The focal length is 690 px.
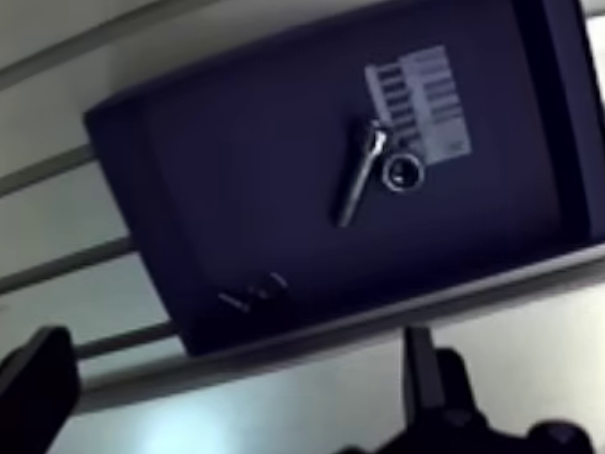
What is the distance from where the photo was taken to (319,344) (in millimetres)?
340

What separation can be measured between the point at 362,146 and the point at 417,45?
5.0 cm

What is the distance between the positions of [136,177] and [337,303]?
0.361 feet

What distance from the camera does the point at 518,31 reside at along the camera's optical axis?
0.904 ft

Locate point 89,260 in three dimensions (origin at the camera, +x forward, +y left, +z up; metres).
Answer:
(0.341, 0.110, -0.017)

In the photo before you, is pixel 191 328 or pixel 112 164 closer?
pixel 112 164

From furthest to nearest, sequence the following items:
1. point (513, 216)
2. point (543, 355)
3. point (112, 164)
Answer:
point (543, 355) → point (513, 216) → point (112, 164)

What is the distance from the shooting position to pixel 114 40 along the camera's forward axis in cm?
29.6

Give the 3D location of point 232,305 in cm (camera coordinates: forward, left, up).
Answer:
(32.8, 3.4, -3.8)

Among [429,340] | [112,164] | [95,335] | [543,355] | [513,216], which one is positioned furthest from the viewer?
[95,335]

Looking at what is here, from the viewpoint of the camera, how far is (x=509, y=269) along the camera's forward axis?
0.294 m

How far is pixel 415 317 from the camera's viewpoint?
1.084 feet

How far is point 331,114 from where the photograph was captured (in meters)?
0.295

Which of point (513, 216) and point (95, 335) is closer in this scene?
point (513, 216)

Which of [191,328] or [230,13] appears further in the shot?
[191,328]

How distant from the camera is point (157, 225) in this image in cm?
30.5

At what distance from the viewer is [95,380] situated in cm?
36.4

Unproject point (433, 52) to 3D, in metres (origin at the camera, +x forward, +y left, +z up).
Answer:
(0.282, -0.055, 0.075)

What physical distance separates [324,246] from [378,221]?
2.7cm

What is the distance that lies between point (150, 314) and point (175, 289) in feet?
0.143

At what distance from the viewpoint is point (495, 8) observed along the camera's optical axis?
0.895ft

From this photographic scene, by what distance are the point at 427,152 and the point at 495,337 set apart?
0.100m

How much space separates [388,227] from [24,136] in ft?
0.595
